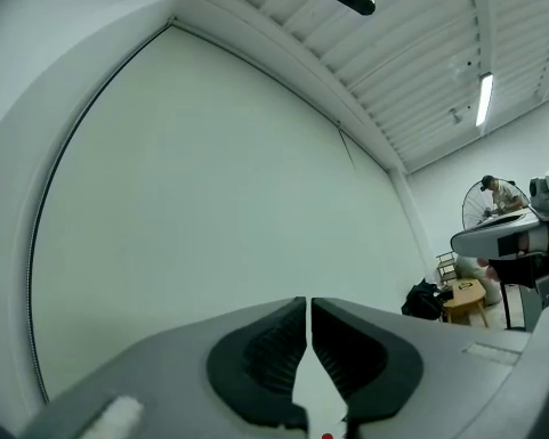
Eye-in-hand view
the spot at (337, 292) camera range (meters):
0.67
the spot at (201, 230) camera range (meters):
0.45
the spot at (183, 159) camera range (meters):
0.49
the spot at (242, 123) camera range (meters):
0.70
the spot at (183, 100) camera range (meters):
0.55
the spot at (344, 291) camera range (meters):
0.70
